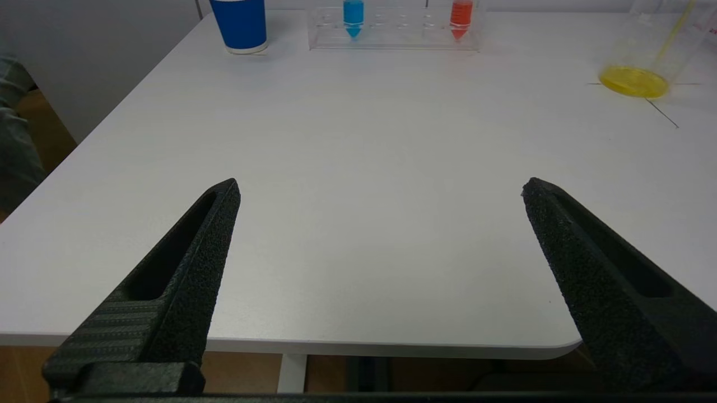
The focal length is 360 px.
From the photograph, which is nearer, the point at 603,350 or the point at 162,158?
the point at 603,350

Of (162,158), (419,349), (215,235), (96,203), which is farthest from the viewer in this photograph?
(162,158)

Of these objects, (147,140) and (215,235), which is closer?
(215,235)

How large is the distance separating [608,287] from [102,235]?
12.46 inches

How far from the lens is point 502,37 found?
1.834 feet

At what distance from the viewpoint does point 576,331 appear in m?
0.215

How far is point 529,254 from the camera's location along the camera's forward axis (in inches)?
10.12

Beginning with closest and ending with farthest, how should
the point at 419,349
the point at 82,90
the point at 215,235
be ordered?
the point at 215,235 < the point at 419,349 < the point at 82,90

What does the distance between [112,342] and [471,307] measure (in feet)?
0.676

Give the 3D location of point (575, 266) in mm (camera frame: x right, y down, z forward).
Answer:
(57, 18, 93)

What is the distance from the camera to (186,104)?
41.4cm

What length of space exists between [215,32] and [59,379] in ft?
2.087

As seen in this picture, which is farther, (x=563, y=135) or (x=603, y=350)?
(x=563, y=135)

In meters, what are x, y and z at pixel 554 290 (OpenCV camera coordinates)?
(0.132, 0.060, 0.236)

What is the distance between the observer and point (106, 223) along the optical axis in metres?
0.284

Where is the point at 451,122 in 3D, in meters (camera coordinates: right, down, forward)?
(0.102, -0.080, 0.379)

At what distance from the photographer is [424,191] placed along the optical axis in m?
0.304

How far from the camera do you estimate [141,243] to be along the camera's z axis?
0.268 metres

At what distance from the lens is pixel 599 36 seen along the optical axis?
1.834ft

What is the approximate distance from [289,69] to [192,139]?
0.177 metres

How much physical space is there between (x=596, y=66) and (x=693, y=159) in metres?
0.205

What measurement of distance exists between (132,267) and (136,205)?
0.218 ft

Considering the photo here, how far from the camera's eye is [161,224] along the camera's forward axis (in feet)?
0.923
